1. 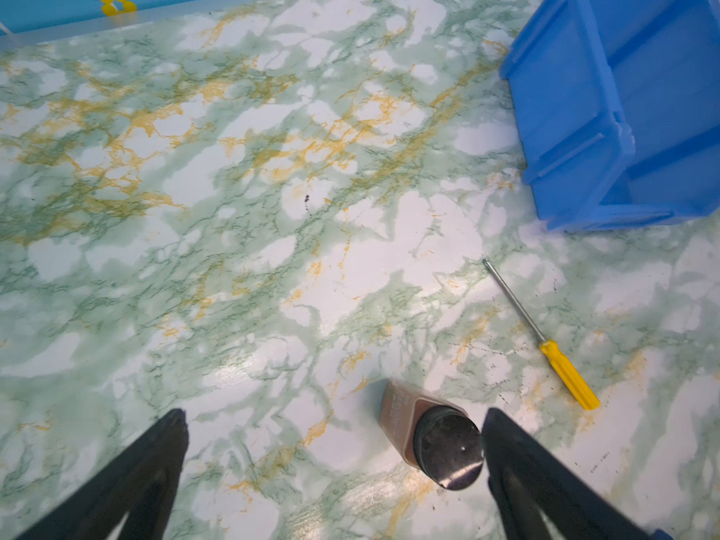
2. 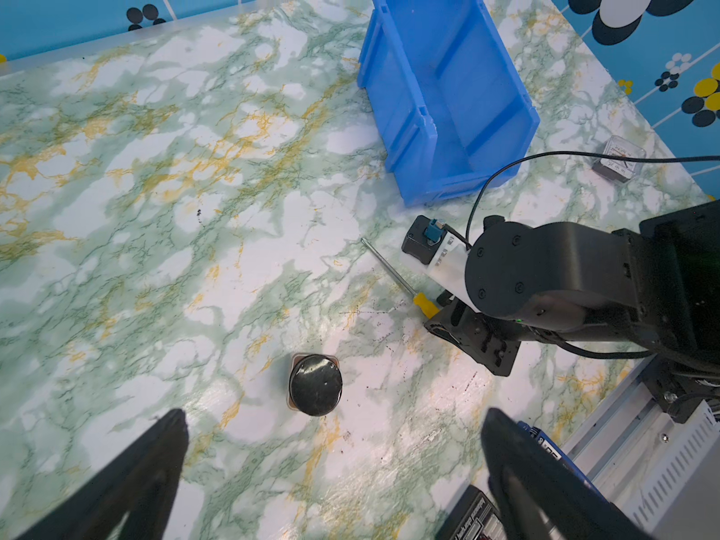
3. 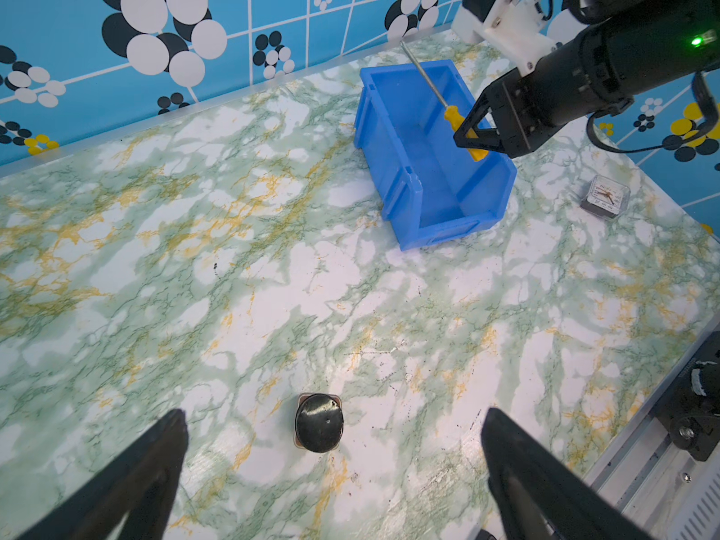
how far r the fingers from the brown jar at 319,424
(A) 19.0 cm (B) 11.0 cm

A

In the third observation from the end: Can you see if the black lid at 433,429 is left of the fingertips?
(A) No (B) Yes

A

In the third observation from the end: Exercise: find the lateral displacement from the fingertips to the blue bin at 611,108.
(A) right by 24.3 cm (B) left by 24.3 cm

A

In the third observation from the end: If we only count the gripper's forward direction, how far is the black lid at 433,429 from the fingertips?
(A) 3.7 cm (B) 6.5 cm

B

